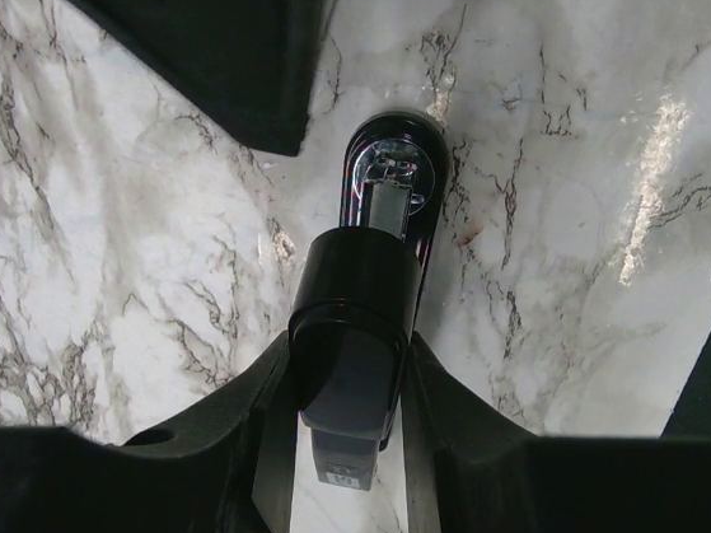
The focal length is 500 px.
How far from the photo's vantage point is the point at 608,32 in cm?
14.7

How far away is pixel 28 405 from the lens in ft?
1.06

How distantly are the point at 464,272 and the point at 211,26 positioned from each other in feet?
0.46

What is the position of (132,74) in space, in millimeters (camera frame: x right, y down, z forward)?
(-89, -77, 204)

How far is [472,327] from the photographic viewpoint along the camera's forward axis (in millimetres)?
201

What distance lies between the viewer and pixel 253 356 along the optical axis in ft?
0.80

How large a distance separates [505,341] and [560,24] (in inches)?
4.52

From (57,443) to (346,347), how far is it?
0.08 m

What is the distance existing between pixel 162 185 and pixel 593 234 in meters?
0.18

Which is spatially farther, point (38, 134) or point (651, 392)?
point (38, 134)

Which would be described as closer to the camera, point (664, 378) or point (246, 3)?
point (246, 3)

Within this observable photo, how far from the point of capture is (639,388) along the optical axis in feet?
0.62

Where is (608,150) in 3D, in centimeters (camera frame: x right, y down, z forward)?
(8.3, -3.8, 16.0)

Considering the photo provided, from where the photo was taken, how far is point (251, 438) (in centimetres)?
7.2

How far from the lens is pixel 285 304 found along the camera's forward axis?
226mm

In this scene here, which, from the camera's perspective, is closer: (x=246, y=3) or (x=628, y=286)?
(x=246, y=3)

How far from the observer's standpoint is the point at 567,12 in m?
0.15

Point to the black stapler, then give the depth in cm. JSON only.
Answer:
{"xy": [359, 312], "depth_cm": 10.6}
